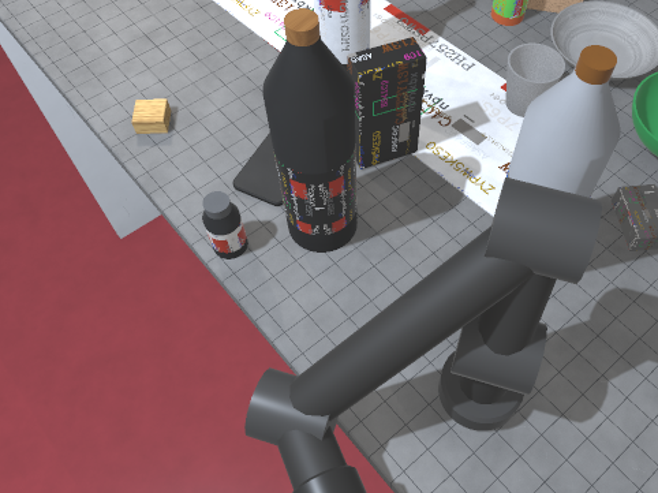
> I need to know if the bottle seen at (313, 135) is closer than 30 cm to the camera. (yes/no)
No.
> I need to know if the box seen at (643, 217) is closer than 140 cm to the camera. (yes/no)
Yes.
> I need to know if the surface at (498, 462) is closer than 100 cm to the camera. (yes/no)
Yes.
> I need to know if the surface at (580, 469) is closer than 100 cm to the camera. (yes/no)
Yes.
> I need to know if the surface at (645, 191) is closer than 100 cm to the camera. (yes/no)
Yes.
